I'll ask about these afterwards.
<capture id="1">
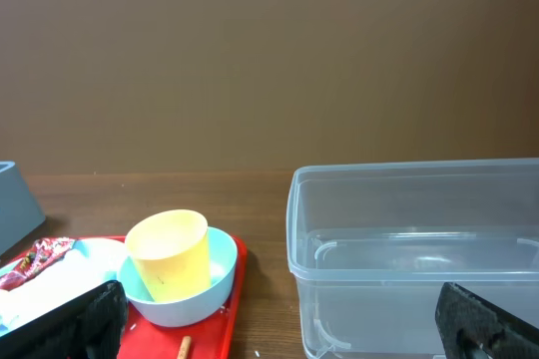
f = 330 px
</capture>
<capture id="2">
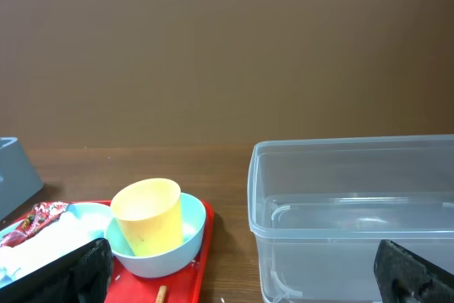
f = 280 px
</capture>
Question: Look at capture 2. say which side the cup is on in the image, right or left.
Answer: left

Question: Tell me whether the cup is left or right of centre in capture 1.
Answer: left

